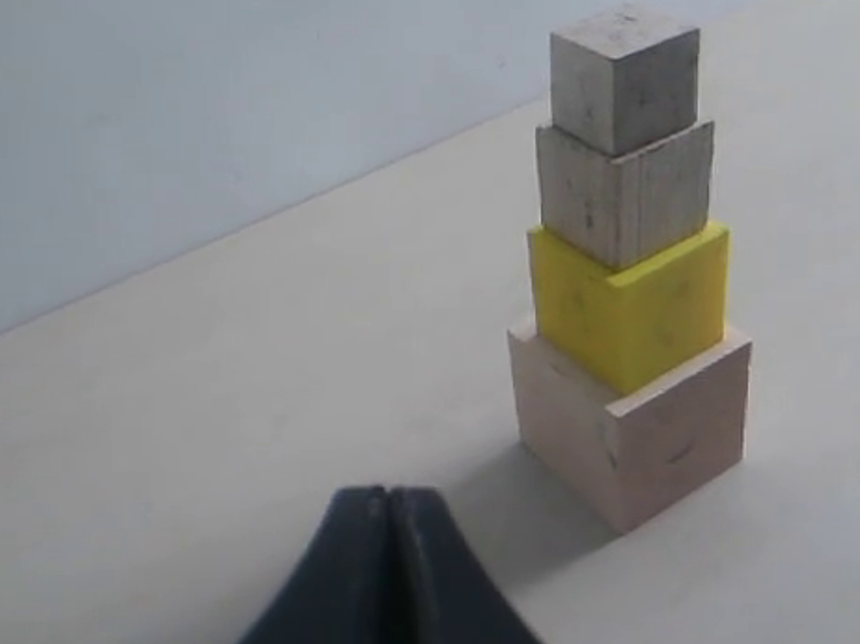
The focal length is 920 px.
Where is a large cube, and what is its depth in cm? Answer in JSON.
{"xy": [633, 420], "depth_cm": 36.4}
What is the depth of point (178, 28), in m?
0.564
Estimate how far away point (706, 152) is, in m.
0.332
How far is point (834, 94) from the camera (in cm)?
67.5
